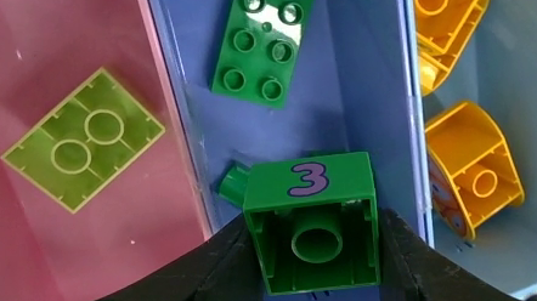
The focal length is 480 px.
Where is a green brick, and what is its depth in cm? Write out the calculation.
Pixel: (77, 149)
Opposite edges: (37, 186), (133, 98)
Apparent span = √((133 − 37)² + (186 − 98)²) = 130 px
Real span ≈ 4.7 cm
Depth = focal length × real span / apparent span = 480 × 4.7 / 130 = 17.4 cm
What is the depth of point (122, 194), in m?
0.20
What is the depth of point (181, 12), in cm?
18.9
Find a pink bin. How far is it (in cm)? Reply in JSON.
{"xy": [47, 6], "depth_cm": 17.4}
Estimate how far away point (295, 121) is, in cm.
22.0
